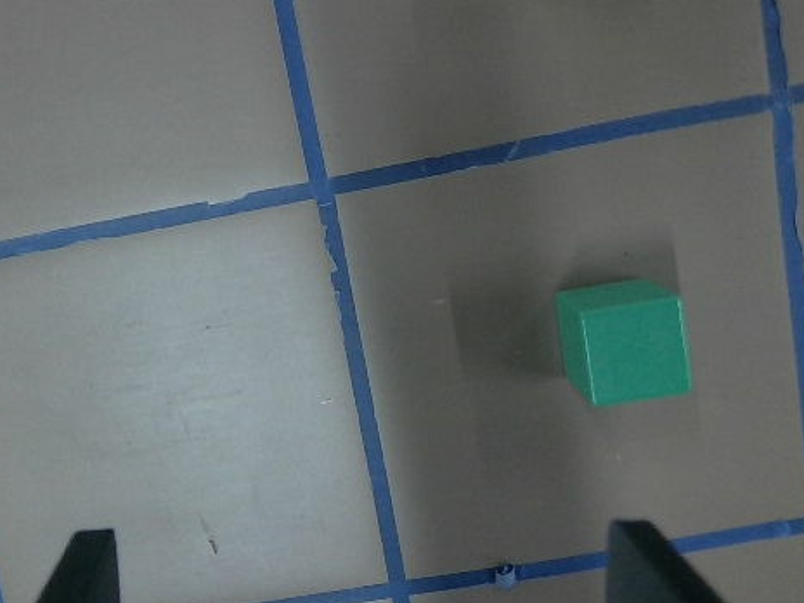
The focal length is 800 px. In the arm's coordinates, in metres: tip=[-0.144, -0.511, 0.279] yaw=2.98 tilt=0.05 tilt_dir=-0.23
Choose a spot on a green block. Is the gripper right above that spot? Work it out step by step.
Green block: pixel (622, 330)
Where the gripper would land: (346, 301)
Error right in the picture ≈ 0.133 m
Error up in the picture ≈ -0.007 m
Picture right, in the arm's axes = (cos(yaw), sin(yaw)) = (cos(2.98), sin(2.98)) = (-0.987, 0.161)
Picture up, in the arm's axes = (-sin(yaw), cos(yaw)) = (-0.161, -0.987)
Move = error right × picture right + error up × picture up = 0.133 × (-0.987, 0.161) + (-0.007) × (-0.161, -0.987) = (-0.130, 0.028) m
Target = tip + move = (-0.144, -0.511) + (-0.130, 0.028) = (-0.274, -0.483) m
Distance to move = √((-0.130)² + 0.028²) = 0.133 m
Lined up (within 0.02 m)? 0.133 ≥ 0.02, so no
